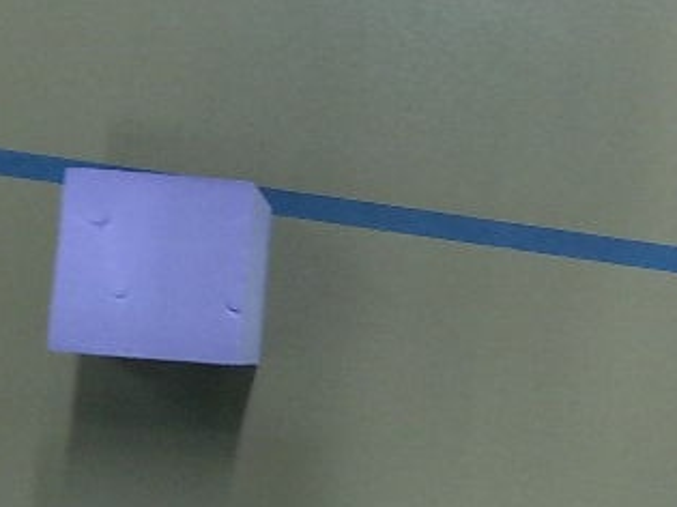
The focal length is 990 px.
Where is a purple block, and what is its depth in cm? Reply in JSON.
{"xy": [160, 252], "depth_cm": 31.9}
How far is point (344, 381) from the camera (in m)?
0.379
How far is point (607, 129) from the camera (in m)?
0.384
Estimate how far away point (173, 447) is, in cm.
37.6
